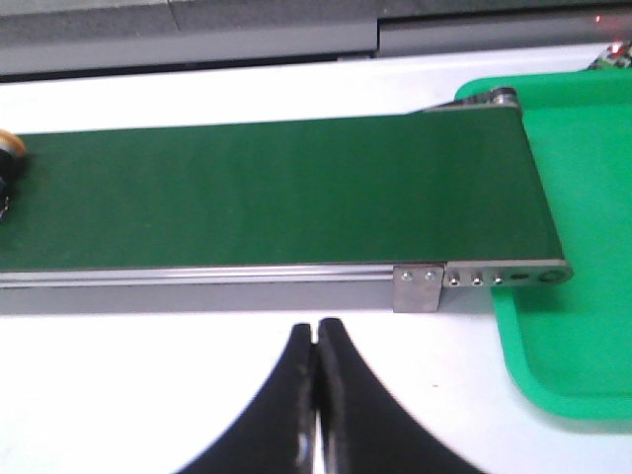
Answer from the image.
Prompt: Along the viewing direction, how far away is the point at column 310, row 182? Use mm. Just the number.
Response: 377

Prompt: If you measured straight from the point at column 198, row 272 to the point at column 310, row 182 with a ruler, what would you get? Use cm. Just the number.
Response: 10.8

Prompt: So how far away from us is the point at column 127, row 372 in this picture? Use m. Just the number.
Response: 0.377

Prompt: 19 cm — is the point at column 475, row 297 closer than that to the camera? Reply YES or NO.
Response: NO

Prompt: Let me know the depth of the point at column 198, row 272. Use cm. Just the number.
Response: 34.5

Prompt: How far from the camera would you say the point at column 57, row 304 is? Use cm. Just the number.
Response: 42.0

